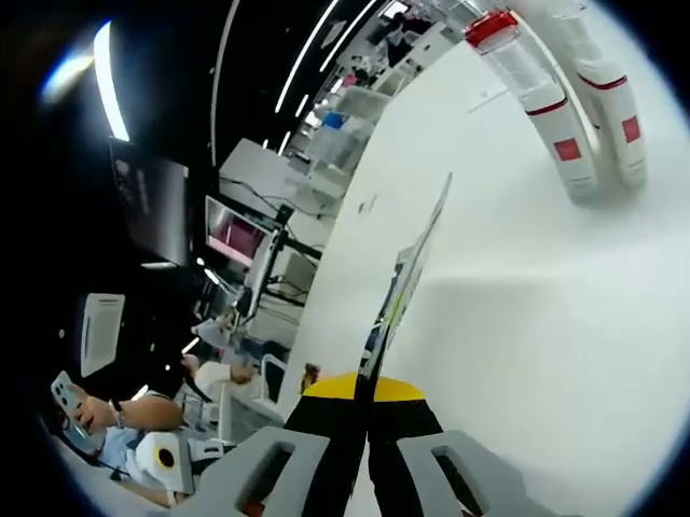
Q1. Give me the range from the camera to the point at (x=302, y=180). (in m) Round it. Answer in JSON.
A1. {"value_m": 4.0}

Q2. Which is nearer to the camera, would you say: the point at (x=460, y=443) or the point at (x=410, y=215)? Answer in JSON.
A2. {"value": "point at (x=460, y=443)"}

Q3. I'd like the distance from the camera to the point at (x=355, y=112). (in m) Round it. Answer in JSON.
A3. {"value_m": 1.6}

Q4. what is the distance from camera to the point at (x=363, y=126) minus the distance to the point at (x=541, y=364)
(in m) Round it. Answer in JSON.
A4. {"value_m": 2.0}

